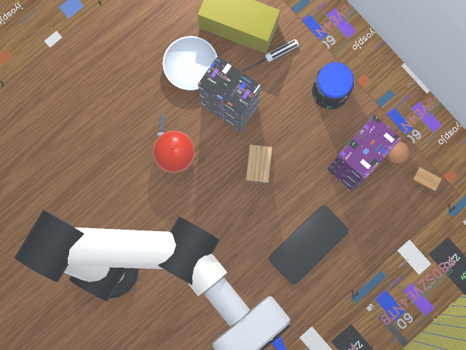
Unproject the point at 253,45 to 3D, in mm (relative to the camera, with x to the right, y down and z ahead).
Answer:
(39, -252, 1701)

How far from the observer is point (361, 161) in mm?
1514

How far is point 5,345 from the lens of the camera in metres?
1.648

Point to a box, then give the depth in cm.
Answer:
(240, 21), 164.2 cm

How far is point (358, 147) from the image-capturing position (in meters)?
1.517

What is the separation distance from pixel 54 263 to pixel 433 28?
1184mm

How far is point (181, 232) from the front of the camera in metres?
1.408

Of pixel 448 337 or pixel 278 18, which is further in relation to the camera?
pixel 448 337

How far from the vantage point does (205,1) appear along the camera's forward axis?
1648mm

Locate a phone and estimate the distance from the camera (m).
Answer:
[308, 244], 1.664 m

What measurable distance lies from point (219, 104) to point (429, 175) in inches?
16.98

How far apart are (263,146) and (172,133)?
0.176 metres

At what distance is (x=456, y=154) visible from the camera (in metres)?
2.411

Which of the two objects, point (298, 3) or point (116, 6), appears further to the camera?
point (298, 3)

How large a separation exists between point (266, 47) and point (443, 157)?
91.5 centimetres

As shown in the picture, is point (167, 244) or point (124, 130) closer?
point (167, 244)

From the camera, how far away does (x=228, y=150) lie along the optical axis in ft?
5.568

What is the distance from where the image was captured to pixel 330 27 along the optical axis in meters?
2.461

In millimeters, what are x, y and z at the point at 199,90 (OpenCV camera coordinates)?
(-60, -153, 1584)
